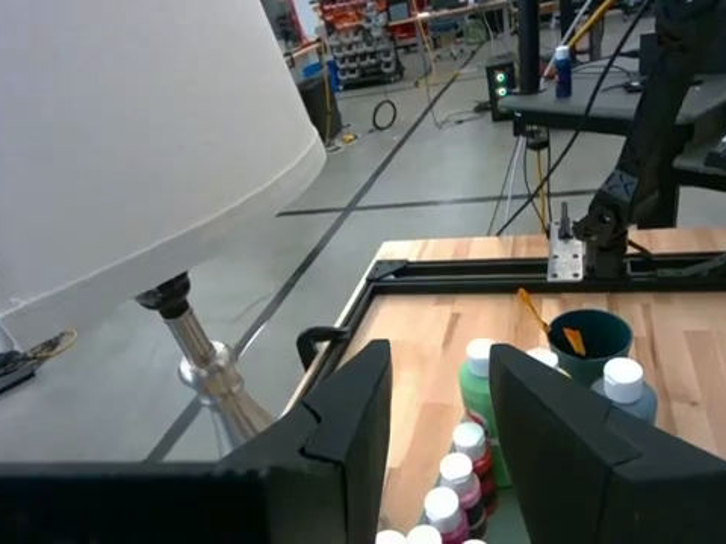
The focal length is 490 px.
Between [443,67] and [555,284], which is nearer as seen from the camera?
[555,284]

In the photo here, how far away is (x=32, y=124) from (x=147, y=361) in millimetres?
2426

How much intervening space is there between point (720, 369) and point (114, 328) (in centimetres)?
281.9

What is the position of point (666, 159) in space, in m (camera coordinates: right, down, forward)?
(0.560, -0.208, 0.863)

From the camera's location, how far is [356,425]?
0.068m

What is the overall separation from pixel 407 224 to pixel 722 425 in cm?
250.3

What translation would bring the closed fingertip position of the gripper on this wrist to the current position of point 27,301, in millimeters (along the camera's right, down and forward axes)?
(-138, -9, 74)

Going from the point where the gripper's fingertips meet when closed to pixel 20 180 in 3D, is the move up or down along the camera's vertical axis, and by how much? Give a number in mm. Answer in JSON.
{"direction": "up", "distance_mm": 52}

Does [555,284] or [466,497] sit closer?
[466,497]

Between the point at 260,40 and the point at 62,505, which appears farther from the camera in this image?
the point at 260,40

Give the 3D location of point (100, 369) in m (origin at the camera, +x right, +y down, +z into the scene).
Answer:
(-1.252, 0.468, 2.415)

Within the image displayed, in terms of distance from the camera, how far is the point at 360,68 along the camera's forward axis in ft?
18.980

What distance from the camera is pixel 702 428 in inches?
18.51

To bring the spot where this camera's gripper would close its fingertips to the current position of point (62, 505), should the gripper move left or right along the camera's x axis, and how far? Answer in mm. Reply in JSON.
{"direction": "left", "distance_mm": 40}

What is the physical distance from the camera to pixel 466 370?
42.4 centimetres

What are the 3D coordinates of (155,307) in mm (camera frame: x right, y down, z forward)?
(-134, 23, 326)

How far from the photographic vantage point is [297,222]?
3.348 meters

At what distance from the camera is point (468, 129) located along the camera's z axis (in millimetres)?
4165

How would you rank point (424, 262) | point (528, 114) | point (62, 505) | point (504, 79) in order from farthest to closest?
1. point (504, 79)
2. point (528, 114)
3. point (424, 262)
4. point (62, 505)

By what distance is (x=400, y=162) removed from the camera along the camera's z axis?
3.847 meters

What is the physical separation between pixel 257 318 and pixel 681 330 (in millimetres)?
2093

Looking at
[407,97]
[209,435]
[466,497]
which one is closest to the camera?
[466,497]

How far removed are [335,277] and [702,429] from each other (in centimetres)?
220.3

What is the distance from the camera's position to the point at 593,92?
1012 mm

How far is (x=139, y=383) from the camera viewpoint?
2239 mm

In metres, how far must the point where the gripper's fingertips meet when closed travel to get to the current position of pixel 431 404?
0.511

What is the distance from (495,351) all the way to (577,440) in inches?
1.53
